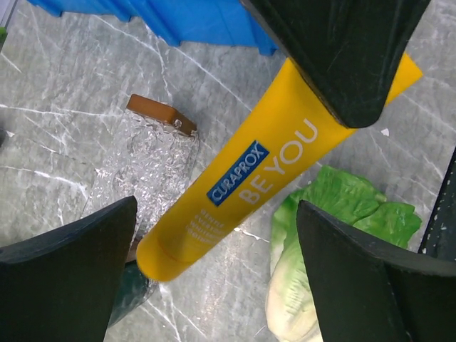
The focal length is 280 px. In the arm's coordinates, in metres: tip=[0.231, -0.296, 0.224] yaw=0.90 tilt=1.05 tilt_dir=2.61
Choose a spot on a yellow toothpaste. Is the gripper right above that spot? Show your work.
Yellow toothpaste: pixel (249, 182)
Spot straight below the gripper: (216, 205)
Gap right in the picture ≈ 0.024 m
Gap up in the picture ≈ 0.008 m
Picture right, in the arm's axes = (cos(yaw), sin(yaw)) = (cos(0.90), sin(0.90)) = (0.622, 0.783)
Picture up, in the arm's axes = (-sin(yaw), cos(yaw)) = (-0.783, 0.622)
Move = gap right × picture right + gap up × picture up = 0.024 × (0.622, 0.783) + 0.008 × (-0.783, 0.622) = (0.009, 0.024) m
Goal = tip + move = (0.231, -0.296) + (0.009, 0.024) = (0.240, -0.272) m
Length of the move = √(0.009² + 0.024²) = 0.026 m
Lined up (within 0.02 m)? 0.026 ≥ 0.02, so no
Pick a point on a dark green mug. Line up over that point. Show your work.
Dark green mug: pixel (136, 303)
Spot straight below the gripper: (216, 205)
Gap right in the picture ≈ -0.154 m
Gap up in the picture ≈ -0.113 m
Picture right, in the arm's axes = (cos(yaw), sin(yaw)) = (cos(0.90), sin(0.90)) = (0.622, 0.783)
Picture up, in the arm's axes = (-sin(yaw), cos(yaw)) = (-0.783, 0.622)
Move = gap right × picture right + gap up × picture up = -0.154 × (0.622, 0.783) + (-0.113) × (-0.783, 0.622) = (-0.007, -0.191) m
Goal = tip + move = (0.231, -0.296) + (-0.007, -0.191) = (0.224, -0.487) m
Length of the move = √((-0.007)² + (-0.191)²) = 0.191 m
Lined up before moving (within 0.02 m)? 0.191 ≥ 0.02, so no
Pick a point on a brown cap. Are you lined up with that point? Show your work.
Brown cap: pixel (158, 112)
Spot straight below the gripper: (216, 205)
Gap right in the picture ≈ -0.103 m
Gap up in the picture ≈ 0.107 m
Picture right, in the arm's axes = (cos(yaw), sin(yaw)) = (cos(0.90), sin(0.90)) = (0.622, 0.783)
Picture up, in the arm's axes = (-sin(yaw), cos(yaw)) = (-0.783, 0.622)
Move = gap right × picture right + gap up × picture up = -0.103 × (0.622, 0.783) + 0.107 × (-0.783, 0.622) = (-0.148, -0.014) m
Goal = tip + move = (0.231, -0.296) + (-0.148, -0.014) = (0.083, -0.310) m
Length of the move = √((-0.148)² + (-0.014)²) = 0.149 m
Lined up (within 0.02 m)? 0.149 ≥ 0.02, so no
